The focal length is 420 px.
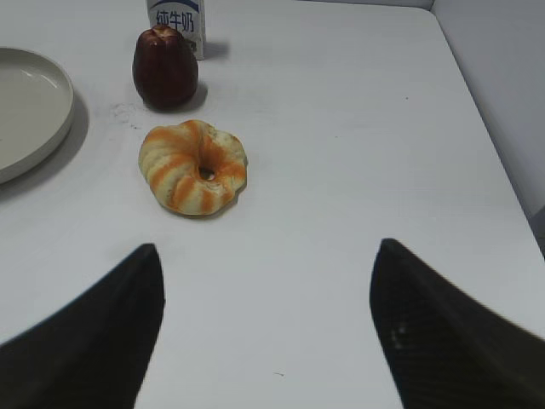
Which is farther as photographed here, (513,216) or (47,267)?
(513,216)

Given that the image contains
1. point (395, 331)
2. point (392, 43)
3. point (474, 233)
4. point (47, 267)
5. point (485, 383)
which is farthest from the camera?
point (392, 43)

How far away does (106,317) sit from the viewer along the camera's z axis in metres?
0.08

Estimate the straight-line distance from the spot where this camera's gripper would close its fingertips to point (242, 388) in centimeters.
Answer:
21.3

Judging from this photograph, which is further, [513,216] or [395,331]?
[513,216]

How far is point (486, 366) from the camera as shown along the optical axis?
64 millimetres

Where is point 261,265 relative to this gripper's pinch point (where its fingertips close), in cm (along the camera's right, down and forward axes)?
(-1.0, 4.0, 23.6)

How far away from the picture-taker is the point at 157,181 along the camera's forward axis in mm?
368

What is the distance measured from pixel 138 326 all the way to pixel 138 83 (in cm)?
38.8

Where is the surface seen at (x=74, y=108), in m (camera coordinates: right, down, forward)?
(-0.219, -0.088, 0.462)

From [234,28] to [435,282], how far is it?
0.54 m

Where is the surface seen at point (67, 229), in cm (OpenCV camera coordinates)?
(-18.1, 3.6, 36.9)

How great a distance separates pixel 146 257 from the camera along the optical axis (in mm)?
107

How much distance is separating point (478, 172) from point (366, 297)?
194mm

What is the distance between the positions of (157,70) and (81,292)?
0.738ft

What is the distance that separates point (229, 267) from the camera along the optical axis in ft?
1.16

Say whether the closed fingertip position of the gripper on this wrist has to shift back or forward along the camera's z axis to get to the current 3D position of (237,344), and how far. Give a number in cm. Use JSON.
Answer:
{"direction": "forward", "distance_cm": 19.5}

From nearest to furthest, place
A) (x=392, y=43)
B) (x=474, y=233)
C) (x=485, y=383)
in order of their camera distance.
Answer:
1. (x=485, y=383)
2. (x=474, y=233)
3. (x=392, y=43)

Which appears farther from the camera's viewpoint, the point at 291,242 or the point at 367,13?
the point at 367,13

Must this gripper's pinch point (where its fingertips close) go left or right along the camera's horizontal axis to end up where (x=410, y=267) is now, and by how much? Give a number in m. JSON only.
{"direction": "right", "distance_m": 0.033}

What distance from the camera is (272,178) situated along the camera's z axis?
41.6 cm

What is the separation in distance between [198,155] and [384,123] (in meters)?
0.21

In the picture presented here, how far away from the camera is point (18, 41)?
0.53m

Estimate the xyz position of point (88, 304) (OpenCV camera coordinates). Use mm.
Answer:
(-38, 24, 86)

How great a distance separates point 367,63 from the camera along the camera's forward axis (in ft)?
1.77

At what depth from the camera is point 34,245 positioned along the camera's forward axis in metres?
0.36

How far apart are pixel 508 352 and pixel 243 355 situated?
27.0 cm
